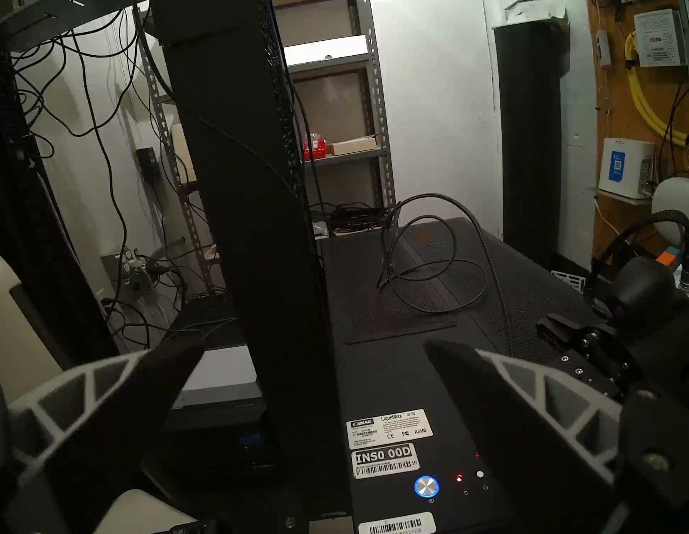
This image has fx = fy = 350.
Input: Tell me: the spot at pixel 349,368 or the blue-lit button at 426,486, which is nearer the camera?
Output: The blue-lit button at 426,486
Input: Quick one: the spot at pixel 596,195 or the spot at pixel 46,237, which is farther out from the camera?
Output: The spot at pixel 596,195
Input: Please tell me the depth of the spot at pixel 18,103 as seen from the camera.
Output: 65.2 cm
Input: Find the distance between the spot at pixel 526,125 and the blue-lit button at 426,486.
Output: 169.7 cm
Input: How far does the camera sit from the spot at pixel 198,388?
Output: 84.9 cm
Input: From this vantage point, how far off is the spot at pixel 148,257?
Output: 143.0 cm
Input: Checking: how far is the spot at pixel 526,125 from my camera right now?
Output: 151.6 cm
